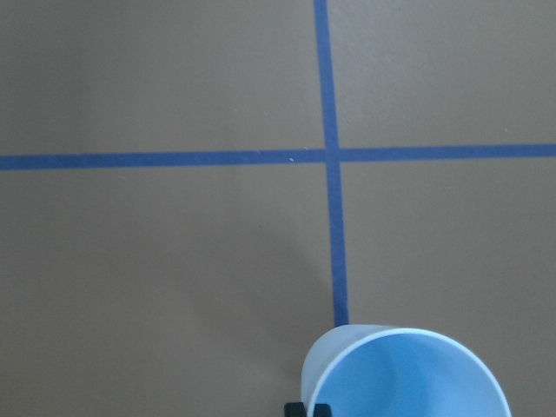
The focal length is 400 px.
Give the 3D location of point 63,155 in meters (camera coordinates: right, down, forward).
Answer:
(-0.144, -0.037, 0.270)

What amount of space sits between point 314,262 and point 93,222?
15.0 centimetres

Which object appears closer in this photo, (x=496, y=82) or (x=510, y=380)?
(x=510, y=380)

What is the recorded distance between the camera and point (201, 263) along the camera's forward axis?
27.0 cm

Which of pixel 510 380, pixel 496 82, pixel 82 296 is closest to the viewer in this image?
pixel 82 296

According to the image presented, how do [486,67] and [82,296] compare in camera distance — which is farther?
[486,67]

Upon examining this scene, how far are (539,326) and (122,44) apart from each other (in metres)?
0.359

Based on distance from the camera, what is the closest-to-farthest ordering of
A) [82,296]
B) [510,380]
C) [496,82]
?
[82,296] → [510,380] → [496,82]

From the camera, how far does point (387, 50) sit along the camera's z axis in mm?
301

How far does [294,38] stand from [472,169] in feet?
0.532

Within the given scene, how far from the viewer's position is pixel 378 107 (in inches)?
11.61

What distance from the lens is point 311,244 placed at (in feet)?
0.913

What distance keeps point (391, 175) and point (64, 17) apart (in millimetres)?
257

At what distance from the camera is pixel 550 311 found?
289mm

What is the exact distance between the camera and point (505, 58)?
0.307 metres

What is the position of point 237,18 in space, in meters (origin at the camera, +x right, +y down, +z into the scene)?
(-0.030, -0.140, 0.294)

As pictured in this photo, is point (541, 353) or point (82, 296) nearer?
point (82, 296)

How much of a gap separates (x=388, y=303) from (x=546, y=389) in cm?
12.9

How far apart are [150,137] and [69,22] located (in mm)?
102

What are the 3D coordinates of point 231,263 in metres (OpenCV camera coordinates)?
(-0.031, 0.036, 0.272)

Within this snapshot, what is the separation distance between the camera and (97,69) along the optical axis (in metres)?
0.281

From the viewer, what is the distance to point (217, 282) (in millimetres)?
269

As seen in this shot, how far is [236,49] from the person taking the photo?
292mm
